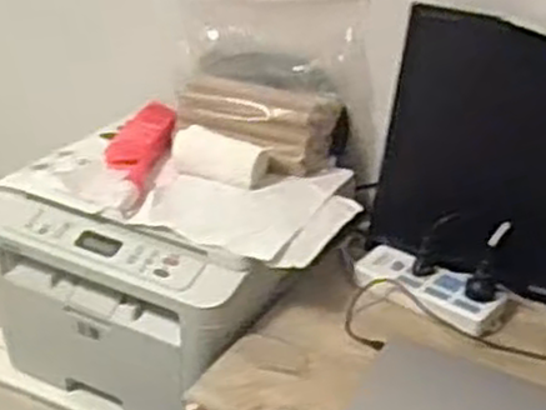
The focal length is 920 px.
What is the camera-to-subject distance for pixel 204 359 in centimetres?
106.2

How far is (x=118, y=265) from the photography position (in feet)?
3.625

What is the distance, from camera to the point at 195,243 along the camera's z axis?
1.092 m

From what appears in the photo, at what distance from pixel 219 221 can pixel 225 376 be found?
0.207 metres

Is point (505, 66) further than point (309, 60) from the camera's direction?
No

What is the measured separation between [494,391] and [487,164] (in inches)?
11.00

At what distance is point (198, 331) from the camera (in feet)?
3.461

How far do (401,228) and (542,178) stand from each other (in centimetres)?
18.2

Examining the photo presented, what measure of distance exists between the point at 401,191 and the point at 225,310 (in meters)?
0.284

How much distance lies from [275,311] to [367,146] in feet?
0.938

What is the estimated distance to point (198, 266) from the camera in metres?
1.067

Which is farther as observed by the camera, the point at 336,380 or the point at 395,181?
the point at 395,181

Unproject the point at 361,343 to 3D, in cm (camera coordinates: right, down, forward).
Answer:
(10.3, 16.0, 105.7)

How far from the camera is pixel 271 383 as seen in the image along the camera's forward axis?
40.46 inches

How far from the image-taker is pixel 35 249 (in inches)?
44.96

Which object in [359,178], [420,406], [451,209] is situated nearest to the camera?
[420,406]

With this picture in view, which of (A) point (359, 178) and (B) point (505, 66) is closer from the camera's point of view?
(B) point (505, 66)

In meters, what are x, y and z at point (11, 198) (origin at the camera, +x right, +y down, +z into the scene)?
(-0.332, -0.008, 1.175)

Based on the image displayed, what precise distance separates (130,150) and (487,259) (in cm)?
48.5

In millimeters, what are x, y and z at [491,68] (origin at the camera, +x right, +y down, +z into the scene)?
(253, -156, 1095)

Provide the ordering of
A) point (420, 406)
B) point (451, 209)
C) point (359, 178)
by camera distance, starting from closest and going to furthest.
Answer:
point (420, 406) → point (451, 209) → point (359, 178)

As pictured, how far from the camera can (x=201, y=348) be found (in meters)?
1.061

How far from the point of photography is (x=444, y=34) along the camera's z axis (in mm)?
1103
